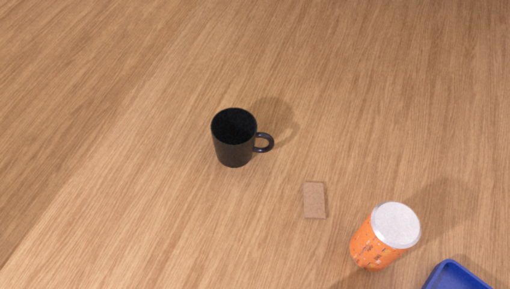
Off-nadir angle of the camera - 32 deg
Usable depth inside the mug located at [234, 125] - 7.8 cm
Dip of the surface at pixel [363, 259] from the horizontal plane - 90 deg
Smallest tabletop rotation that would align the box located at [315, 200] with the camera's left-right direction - 88 deg
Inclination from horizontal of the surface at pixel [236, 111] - 88 deg
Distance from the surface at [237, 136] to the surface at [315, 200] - 18.4 cm
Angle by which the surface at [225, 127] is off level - 86 deg
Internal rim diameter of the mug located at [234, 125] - 7.3 cm
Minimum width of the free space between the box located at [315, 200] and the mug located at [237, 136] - 7.7 cm
